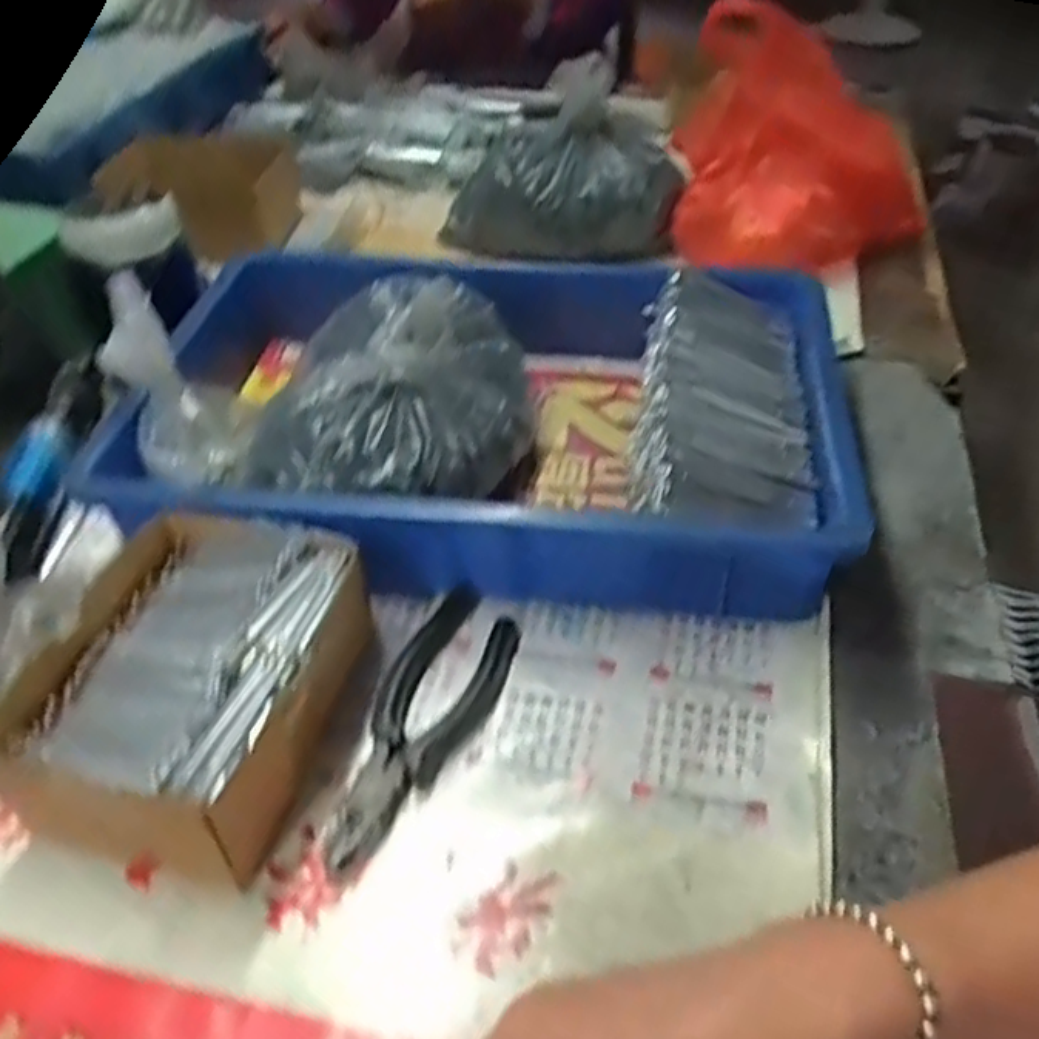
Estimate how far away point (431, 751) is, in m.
0.477
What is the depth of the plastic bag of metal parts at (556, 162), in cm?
80.7
